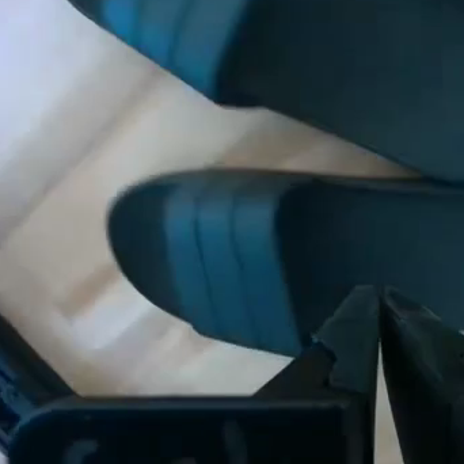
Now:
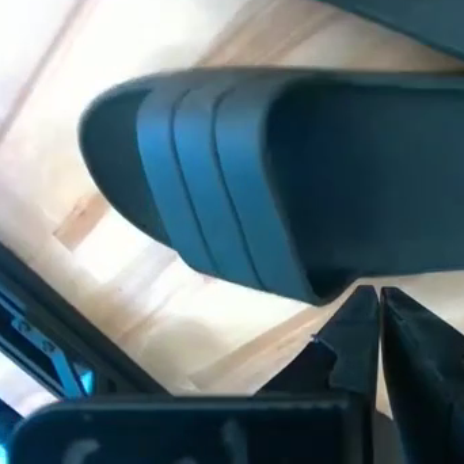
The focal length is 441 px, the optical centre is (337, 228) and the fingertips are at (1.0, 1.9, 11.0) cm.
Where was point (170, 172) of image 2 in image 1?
[191, 250]
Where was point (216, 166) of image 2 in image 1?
[232, 245]
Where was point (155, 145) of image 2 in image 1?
[180, 228]
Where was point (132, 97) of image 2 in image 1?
[159, 189]
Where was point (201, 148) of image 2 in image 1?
[221, 230]
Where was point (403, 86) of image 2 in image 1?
[374, 189]
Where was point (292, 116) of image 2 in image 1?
[294, 208]
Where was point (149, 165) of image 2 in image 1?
[172, 243]
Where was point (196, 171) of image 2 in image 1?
[213, 249]
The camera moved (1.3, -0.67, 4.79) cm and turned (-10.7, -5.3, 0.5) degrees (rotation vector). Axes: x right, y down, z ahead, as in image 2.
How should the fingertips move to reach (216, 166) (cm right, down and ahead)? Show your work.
Match in image 1: (232, 245)
Lens distortion: small
Without the rotation = (232, 245) rotated by (10.7, 5.3, -0.5) degrees = (273, 163)
Disparity in x = 273 - 216 = 57 px
Pixels from centre = 273 - 337 = -64 px
Depth = (focal length * move right - pixels from centre * move ahead) / disparity = (441 * 1.3 - (-64) * 4.79) / 57 = (573.3 - (-306.56)) / 57 = 879.86 / 57 = 15.4 cm
Right of the camera = (x - centre x) * depth / focal length = (216 - 337) * 15.4 / 441 = -4.2 cm
Down from the camera = (y - centre y) * depth / focal length = (166 - 228) * 15.4 / 441 = -2.2 cm
Offset = (right, down, depth) - fingertips = (-4.2, -2.2, 15.4) - (1.0, 1.9, 11.0) = (-5.2, -4.1, 4.4) cm
Between the fingers? no
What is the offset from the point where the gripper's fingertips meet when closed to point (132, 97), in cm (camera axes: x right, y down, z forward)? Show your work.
Match in image 1: (159, 189)
Lens distortion: small
Without the rotation = (159, 189) rotated by (10.7, 5.3, -0.5) degrees = (199, 108)
Disparity in x = 199 - 132 = 67 px
Pixels from centre = 199 - 337 = -138 px
Depth = (focal length * move right - pixels from centre * move ahead) / disparity = (441 * 1.3 - (-138) * 4.79) / 67 = (573.3 - (-661.02)) / 67 = 1234.32 / 67 = 18.4 cm
Right of the camera = (x - centre x) * depth / focal length = (132 - 337) * 18.4 / 441 = -8.6 cm
Down from the camera = (y - centre y) * depth / focal length = (97 - 228) * 18.4 / 441 = -5.5 cm
Offset = (right, down, depth) - fingertips = (-8.6, -5.5, 18.4) - (1.0, 1.9, 11.0) = (-9.6, -7.4, 7.4) cm
Between the fingers? no
